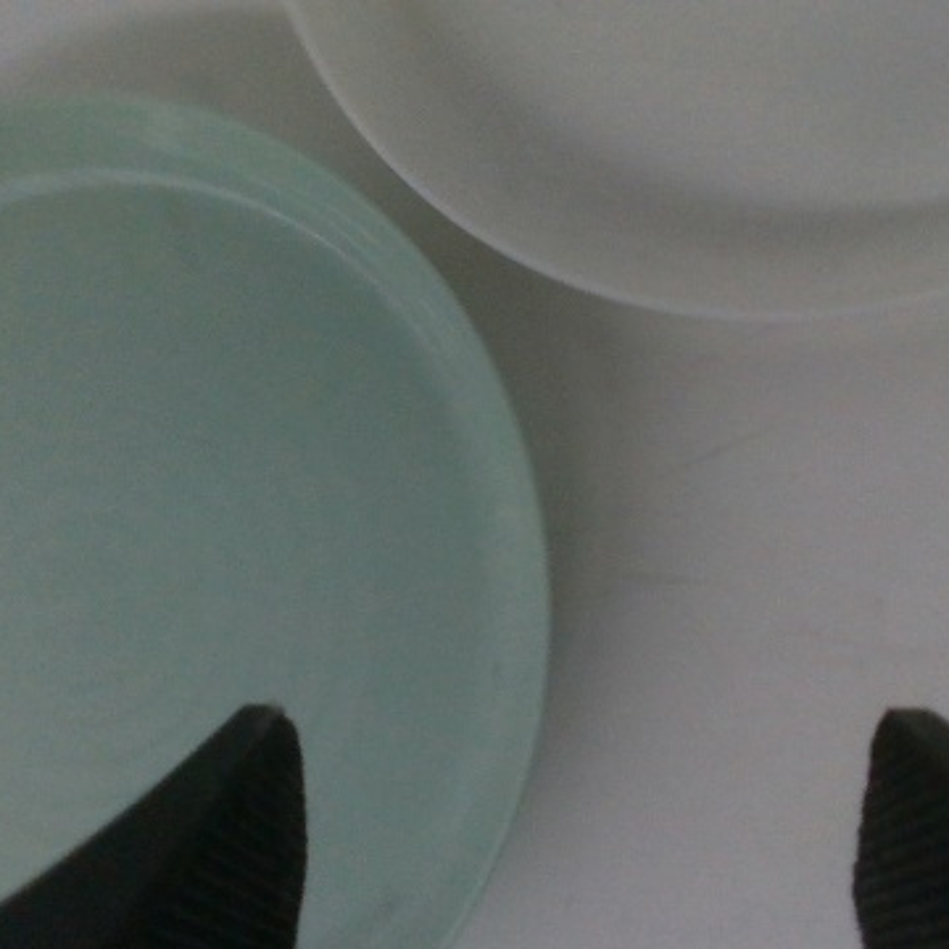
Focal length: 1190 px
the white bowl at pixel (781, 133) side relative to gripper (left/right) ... Right.
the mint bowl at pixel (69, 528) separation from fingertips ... 15 centimeters.
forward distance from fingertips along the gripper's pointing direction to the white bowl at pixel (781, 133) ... 12 centimeters.
